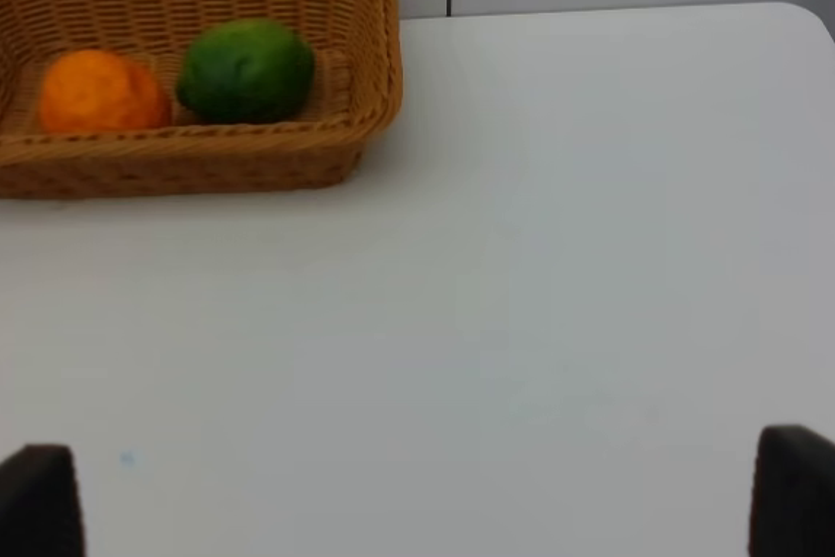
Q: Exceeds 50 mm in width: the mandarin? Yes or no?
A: Yes
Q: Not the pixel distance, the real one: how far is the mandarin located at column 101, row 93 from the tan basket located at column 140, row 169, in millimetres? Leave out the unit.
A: 47
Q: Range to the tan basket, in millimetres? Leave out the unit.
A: 520
